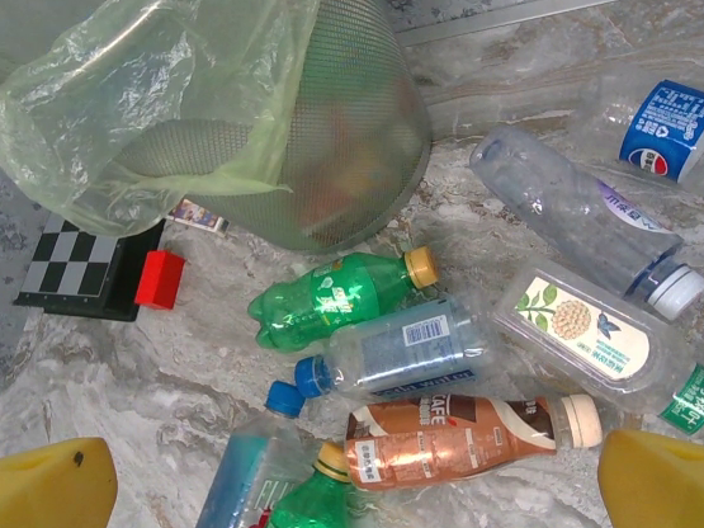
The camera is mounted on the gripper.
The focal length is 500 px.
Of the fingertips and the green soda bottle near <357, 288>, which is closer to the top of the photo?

The green soda bottle near <357, 288>

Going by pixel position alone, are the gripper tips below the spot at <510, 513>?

No

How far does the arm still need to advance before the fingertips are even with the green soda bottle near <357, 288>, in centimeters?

Approximately 27.1 centimeters

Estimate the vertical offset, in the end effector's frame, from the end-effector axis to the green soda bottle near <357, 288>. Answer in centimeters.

10.4 centimeters down

